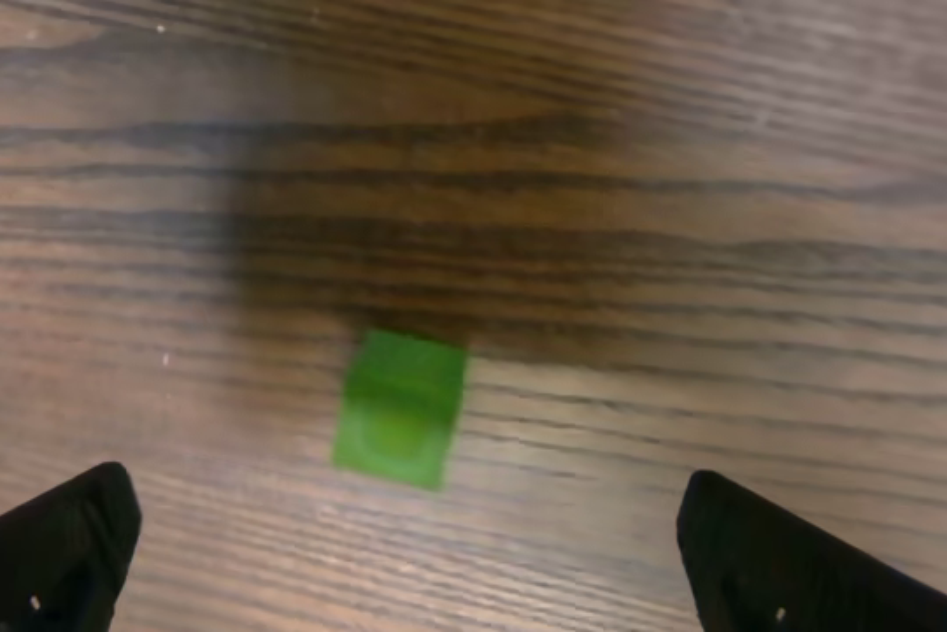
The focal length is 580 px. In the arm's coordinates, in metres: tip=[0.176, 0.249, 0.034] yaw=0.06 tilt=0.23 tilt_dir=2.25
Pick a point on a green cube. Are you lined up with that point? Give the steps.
Green cube: at (402, 408)
Spot straight below the gripper: (423, 430)
Error right in the image ~ -0.005 m
Error up in the image ~ 0.004 m
Image right, in the arm's axes = (cos(yaw), sin(yaw)) = (cos(0.06), sin(0.06)) = (0.998, 0.060)
Image up, in the arm's axes = (-sin(yaw), cos(yaw)) = (-0.060, 0.998)
Move = error right * image right + error up * image up = -0.005 * (0.998, 0.060) + 0.004 * (-0.060, 0.998) = (-0.005, 0.004) m
Goal = tip + move = (0.176, 0.249) + (-0.005, 0.004) = (0.171, 0.253) m
Distance to move = sqrt((-0.005)**2 + 0.004**2) = 0.006 m
Lined up (within 0.02 m)? 0.006 < 0.02, so yes
